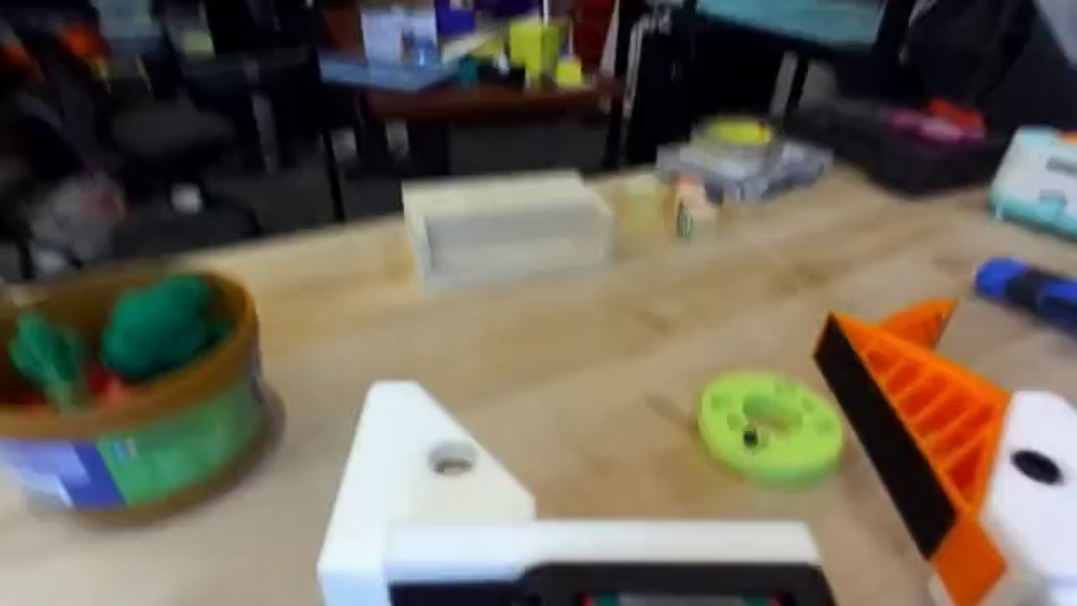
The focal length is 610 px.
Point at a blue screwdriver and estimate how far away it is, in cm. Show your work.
Position in the image: (1027, 290)
Edges: (1023, 311), (1041, 270)
Apparent size = sqrt((1041 - 1023)^2 + (311 - 270)^2) = 45 px
True size: about 3.8 cm
Distance from the camera = focal length * true size / apparent size = 610 * 3.8 / 45 = 51.5 cm
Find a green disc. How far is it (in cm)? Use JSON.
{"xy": [773, 426], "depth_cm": 40.9}
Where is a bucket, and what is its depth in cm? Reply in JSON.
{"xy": [137, 396], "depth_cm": 28.0}
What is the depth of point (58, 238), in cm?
227.2
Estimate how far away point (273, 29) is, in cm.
306.0
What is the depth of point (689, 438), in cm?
40.0
